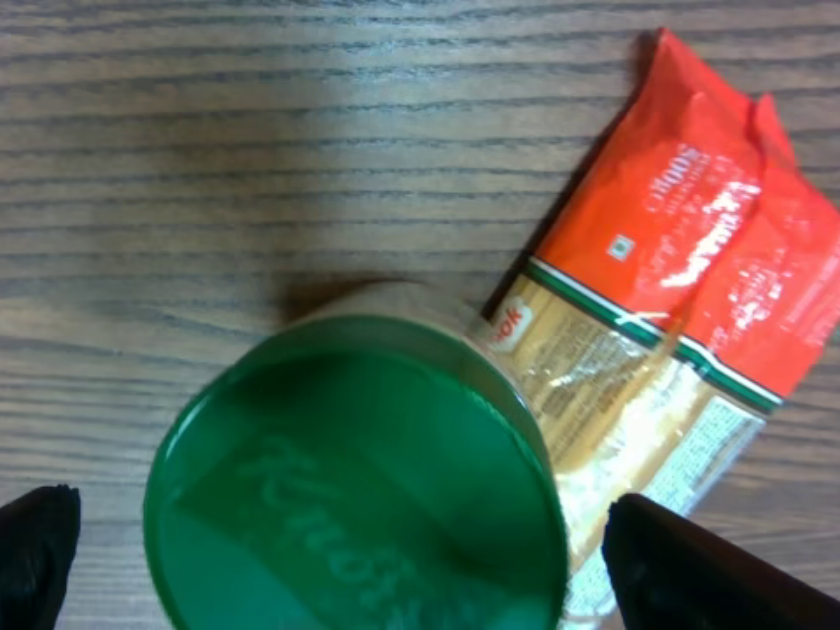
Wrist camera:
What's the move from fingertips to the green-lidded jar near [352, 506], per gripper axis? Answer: 0.2 centimetres right, 1.0 centimetres up, 0.8 centimetres back
